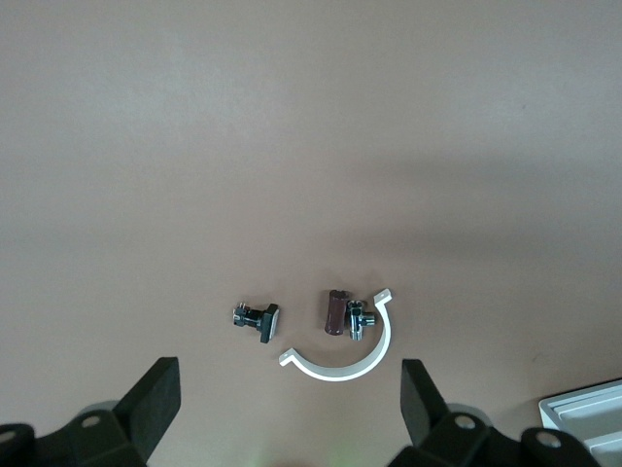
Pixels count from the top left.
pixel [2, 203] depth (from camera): 52.9 centimetres
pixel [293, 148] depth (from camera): 50.6 centimetres
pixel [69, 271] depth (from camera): 55.7 centimetres
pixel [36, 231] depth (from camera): 54.0 centimetres
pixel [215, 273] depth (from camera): 55.6 centimetres
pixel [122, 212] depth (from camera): 53.2 centimetres
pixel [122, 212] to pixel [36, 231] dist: 13.3 centimetres
